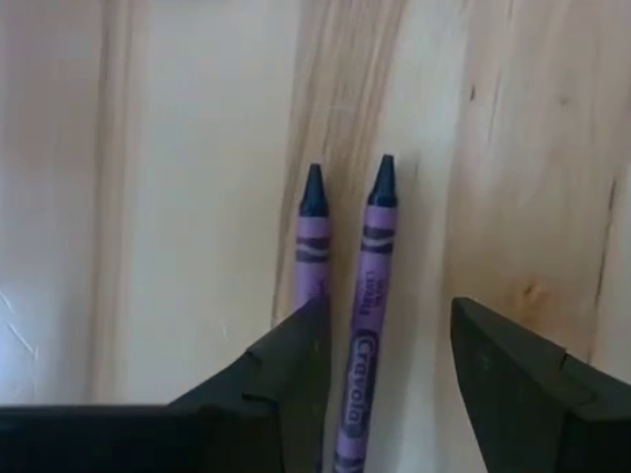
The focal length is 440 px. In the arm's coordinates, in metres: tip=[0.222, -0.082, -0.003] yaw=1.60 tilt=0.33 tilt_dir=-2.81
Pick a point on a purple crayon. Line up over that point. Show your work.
Purple crayon: pixel (380, 213)
Spot straight below the gripper: (393, 310)
Offset right in the picture ≈ -0.003 m
Offset up in the picture ≈ 0.025 m
Picture right, in the arm's axes = (cos(yaw), sin(yaw)) = (cos(1.60), sin(1.60)) = (-0.029, 1.000)
Picture up, in the arm's axes = (-sin(yaw), cos(yaw)) = (-1.000, -0.029)
Move = offset right × picture right + offset up × picture up = -0.003 × (-0.029, 1.000) + 0.025 × (-1.000, -0.029) = (-0.025, -0.004) m
Target = tip + move = (0.222, -0.082) + (-0.025, -0.004) = (0.197, -0.086) m
Length of the move = √((-0.025)² + (-0.004)²) = 0.025 m
Lined up to begin with (within 0.02 m)? 0.025 ≥ 0.02, so no
